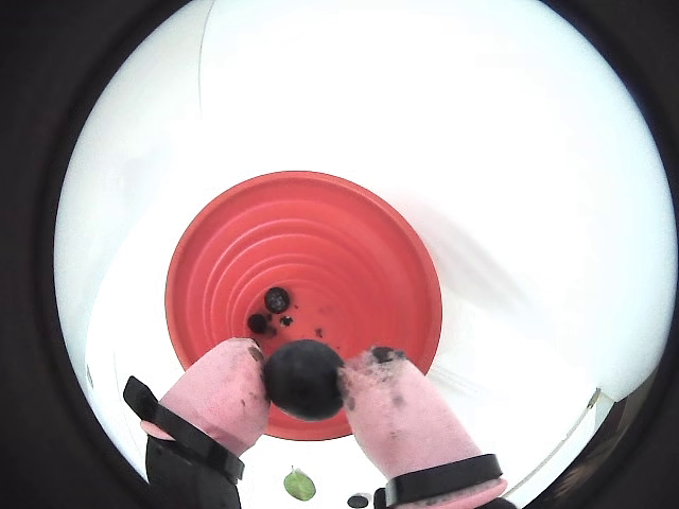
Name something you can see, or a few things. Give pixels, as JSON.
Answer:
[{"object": "ribbed red cup", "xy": [351, 276]}]

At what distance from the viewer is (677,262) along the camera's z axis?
0.445 ft
